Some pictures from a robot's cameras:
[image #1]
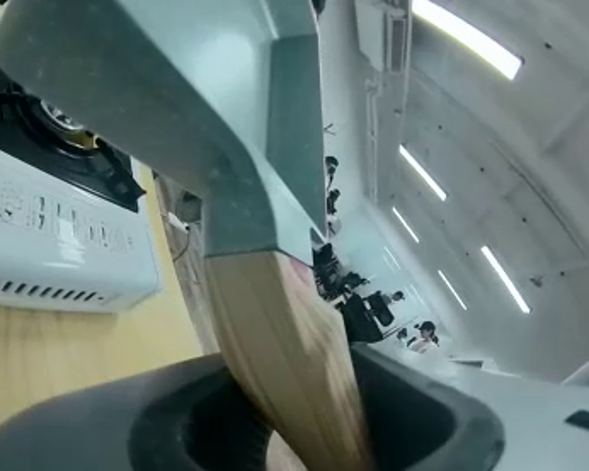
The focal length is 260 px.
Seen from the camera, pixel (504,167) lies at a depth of 2.91 m.
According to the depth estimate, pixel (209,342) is 1.55 m from the camera.
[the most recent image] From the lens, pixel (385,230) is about 6.37 m away.
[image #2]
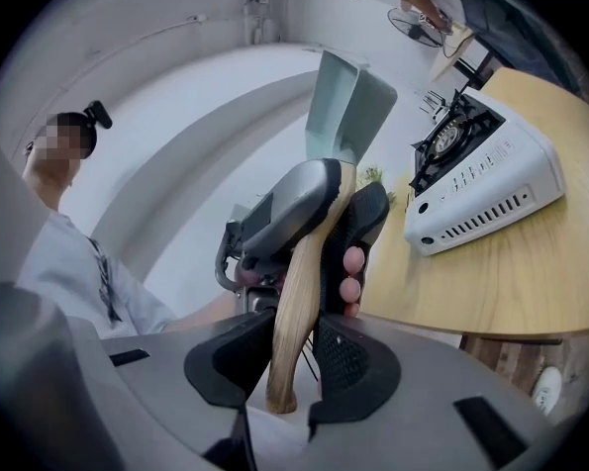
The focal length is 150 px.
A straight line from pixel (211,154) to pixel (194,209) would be 0.26 m long.
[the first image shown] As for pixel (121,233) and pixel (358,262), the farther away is pixel (358,262).
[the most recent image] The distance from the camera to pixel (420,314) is 0.19 m.
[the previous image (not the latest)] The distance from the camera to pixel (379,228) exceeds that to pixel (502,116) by 4.09 m.
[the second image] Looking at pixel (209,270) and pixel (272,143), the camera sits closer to pixel (209,270).
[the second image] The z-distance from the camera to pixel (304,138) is 0.62 m.
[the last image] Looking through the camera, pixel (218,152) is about 0.53 m away.
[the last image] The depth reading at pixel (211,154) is 0.52 m.
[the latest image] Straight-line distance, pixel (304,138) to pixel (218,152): 0.38 m.
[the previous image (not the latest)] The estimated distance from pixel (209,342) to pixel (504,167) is 4.09 m.
